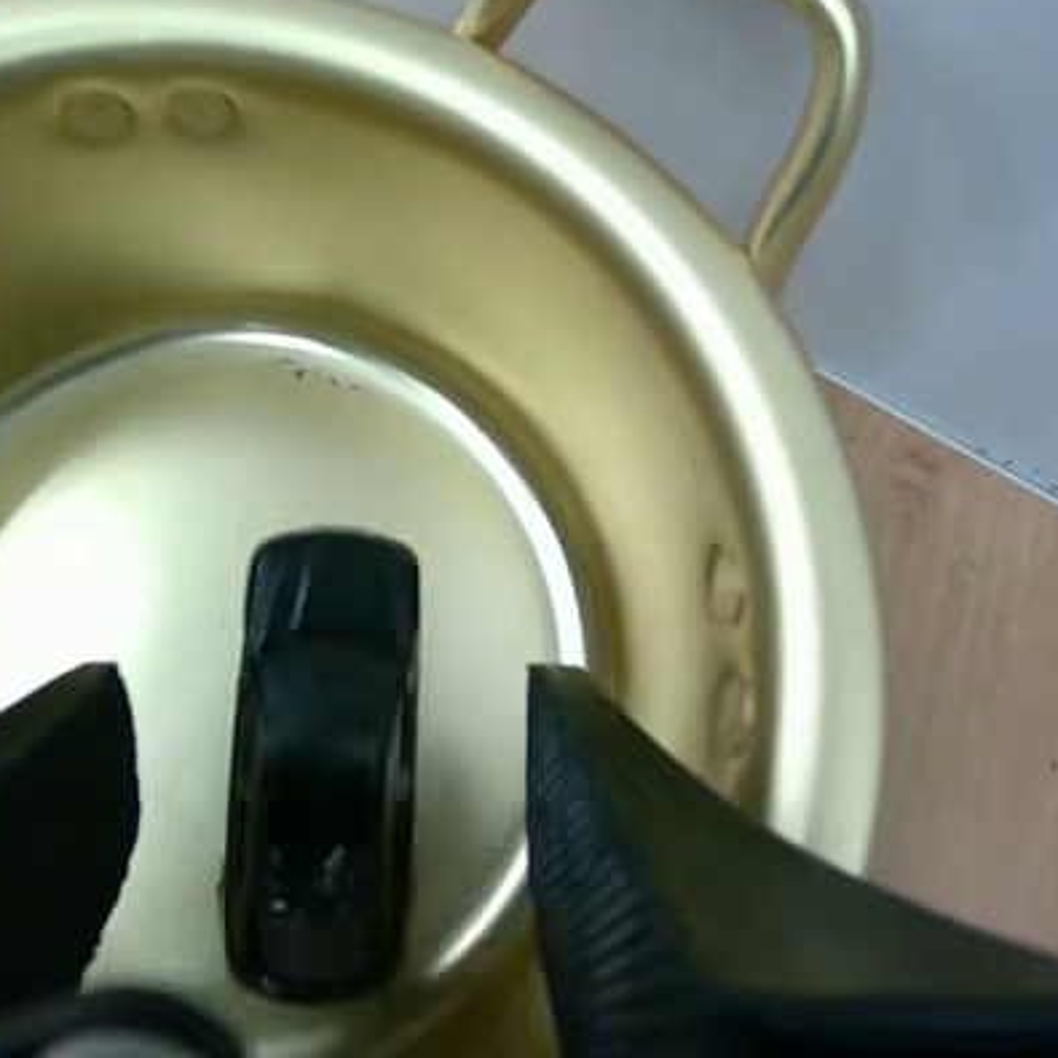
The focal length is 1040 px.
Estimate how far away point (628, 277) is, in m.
0.125
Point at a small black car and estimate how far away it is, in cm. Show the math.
Location: (322, 762)
Opposite edges: (234, 762), (413, 772)
Size in pixels = sqrt((413 - 234)^2 + (772 - 762)^2) = 179 px
Physical size ≈ 2.4 cm
Distance = focal length * physical size / size in pixels = 1040 * 2.4 / 179 = 13.9 cm
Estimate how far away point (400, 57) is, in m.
0.130
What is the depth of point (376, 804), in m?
0.139
